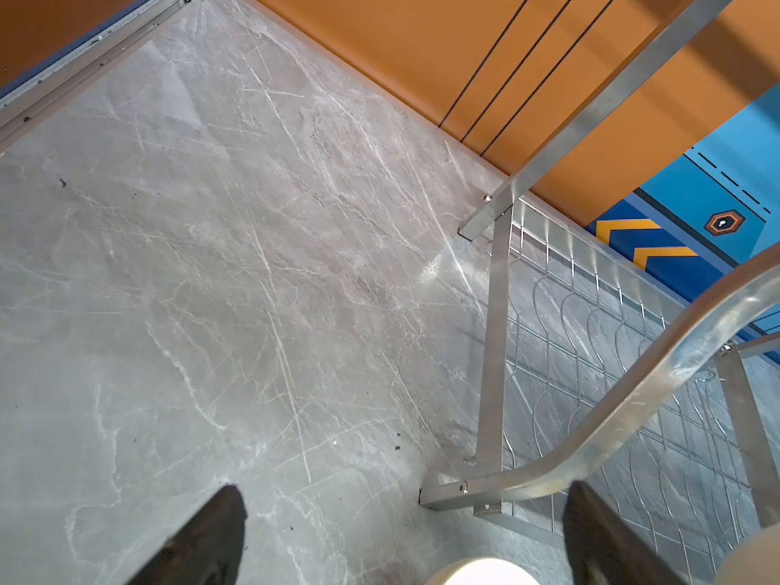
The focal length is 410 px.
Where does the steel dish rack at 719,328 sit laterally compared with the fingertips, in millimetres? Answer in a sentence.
Taken left-right from the claw, the steel dish rack at 719,328 is located 129 mm to the right.

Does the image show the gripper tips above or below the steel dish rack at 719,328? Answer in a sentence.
The gripper tips appear below the steel dish rack at 719,328 in the image.

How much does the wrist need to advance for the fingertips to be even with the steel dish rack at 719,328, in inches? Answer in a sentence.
The approach depth from the fingertips to the steel dish rack at 719,328 is about 3 in.

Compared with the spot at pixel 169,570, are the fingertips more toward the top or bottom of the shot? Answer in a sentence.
The fingertips are closer to the top edge than the spot at pixel 169,570.

